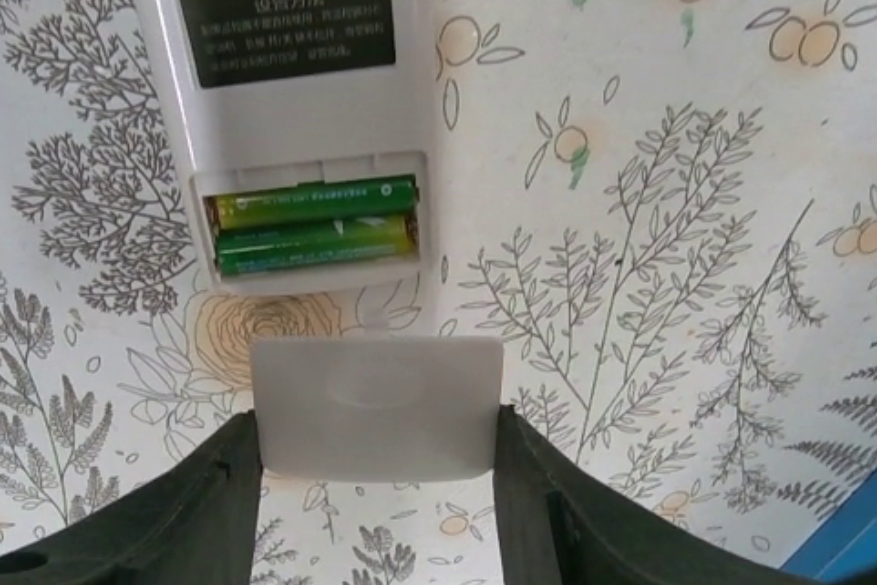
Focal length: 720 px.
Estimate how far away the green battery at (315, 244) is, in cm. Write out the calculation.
Physical span ≈ 4.4 cm
Edge pixels: (218, 255), (414, 233)
Span in pixels = √((414 − 218)² + (255 − 233)²) = 197 px
Depth = focal length × physical span ÷ span in pixels = 720 × 4.4 ÷ 197 = 16.1 cm
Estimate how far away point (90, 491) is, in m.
0.212
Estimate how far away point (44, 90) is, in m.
0.147
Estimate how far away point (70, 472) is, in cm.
20.8
